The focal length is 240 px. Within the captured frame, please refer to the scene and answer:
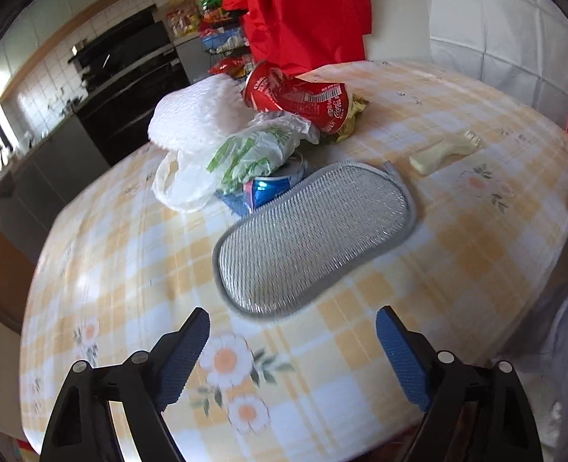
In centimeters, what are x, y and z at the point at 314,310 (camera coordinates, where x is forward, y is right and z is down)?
(14.6, 1.9, 5.1)

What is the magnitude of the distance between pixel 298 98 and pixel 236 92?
0.06 meters

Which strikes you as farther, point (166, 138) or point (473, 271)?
point (166, 138)

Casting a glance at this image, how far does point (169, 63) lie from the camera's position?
1.27 metres

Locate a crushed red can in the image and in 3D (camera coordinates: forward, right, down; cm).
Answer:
(303,97), at (20.9, 1.9, -13.3)

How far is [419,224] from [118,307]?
284mm

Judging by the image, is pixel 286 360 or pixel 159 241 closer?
pixel 286 360

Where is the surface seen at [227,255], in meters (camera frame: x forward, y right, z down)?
(0.170, -0.042, 0.018)

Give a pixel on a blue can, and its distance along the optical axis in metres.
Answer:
[267, 188], 0.190 metres

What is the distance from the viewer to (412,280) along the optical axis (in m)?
0.14

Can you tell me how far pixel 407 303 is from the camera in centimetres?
13.2

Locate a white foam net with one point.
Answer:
(199, 114)

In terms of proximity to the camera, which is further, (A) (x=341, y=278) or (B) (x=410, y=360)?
(A) (x=341, y=278)

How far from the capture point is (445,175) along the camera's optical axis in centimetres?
19.3

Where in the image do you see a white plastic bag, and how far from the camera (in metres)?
(230, 161), 0.169 metres

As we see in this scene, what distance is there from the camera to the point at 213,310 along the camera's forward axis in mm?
162

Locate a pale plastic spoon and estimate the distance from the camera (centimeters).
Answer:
(444,153), 20.1 centimeters

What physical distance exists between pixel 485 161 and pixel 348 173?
7.15 inches

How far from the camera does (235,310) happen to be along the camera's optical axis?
142mm

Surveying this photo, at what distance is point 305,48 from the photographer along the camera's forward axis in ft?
1.48

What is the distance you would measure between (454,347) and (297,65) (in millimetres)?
641

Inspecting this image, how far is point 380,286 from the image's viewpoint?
145mm
